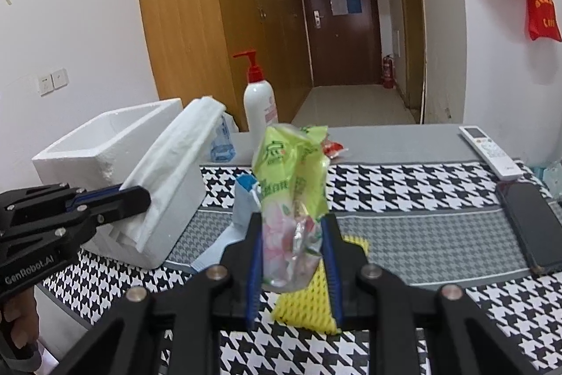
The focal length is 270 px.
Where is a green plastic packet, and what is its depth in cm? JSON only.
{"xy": [291, 164], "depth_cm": 11.5}
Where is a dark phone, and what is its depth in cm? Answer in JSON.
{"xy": [516, 198], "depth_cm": 27.2}
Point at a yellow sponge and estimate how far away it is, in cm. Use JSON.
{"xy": [305, 307], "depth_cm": 21.3}
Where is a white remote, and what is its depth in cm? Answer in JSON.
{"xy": [494, 156], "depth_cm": 35.9}
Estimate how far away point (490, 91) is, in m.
1.088
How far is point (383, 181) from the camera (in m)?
0.388
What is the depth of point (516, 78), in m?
1.011
